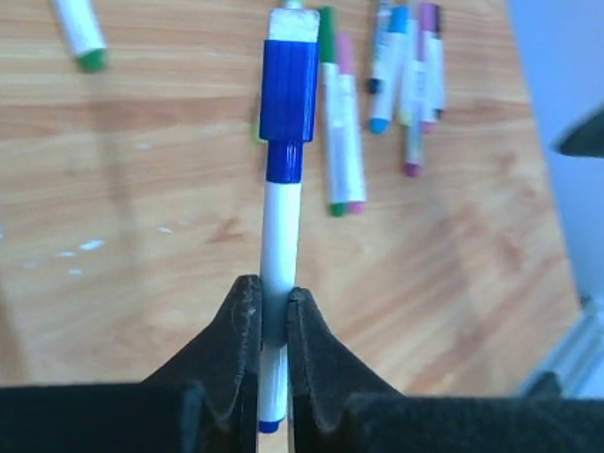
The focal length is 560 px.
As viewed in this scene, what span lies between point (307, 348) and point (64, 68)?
0.19 meters

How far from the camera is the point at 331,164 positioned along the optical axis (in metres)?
0.35

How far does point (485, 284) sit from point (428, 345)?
0.12 m

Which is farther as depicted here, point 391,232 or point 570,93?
point 570,93

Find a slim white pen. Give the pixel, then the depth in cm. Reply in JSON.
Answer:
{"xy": [273, 226], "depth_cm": 13.7}

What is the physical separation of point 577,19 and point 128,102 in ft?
1.99

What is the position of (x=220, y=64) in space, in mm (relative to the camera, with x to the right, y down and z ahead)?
(-44, -88, 300)

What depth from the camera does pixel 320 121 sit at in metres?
0.36

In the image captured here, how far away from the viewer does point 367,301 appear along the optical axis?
0.36 m

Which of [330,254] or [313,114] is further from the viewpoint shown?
[330,254]

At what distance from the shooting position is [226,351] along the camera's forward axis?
0.10 meters

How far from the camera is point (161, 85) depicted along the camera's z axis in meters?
0.27

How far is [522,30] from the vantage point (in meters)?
0.70

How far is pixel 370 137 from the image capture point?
39.7 centimetres

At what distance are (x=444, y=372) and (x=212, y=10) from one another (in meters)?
0.30

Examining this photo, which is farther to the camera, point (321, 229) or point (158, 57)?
point (321, 229)

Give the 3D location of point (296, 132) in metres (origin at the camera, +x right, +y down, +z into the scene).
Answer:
(-0.001, -0.022, 0.129)

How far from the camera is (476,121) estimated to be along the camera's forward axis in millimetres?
539
